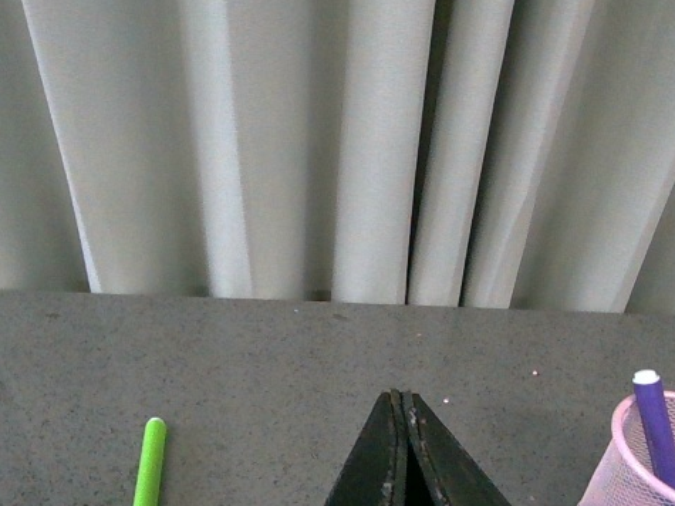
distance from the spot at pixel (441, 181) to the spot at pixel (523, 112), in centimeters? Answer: 9.0 cm
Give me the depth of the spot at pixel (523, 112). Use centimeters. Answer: 49.0 cm
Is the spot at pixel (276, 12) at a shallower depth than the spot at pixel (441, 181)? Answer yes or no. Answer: Yes
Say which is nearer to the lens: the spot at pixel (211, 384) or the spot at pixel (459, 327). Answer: The spot at pixel (211, 384)
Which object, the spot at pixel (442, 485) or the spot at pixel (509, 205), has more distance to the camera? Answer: The spot at pixel (509, 205)
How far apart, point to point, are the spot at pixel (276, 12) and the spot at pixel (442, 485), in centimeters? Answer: 44.3 cm
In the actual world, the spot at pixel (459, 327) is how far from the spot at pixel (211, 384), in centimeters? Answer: 25.0 cm
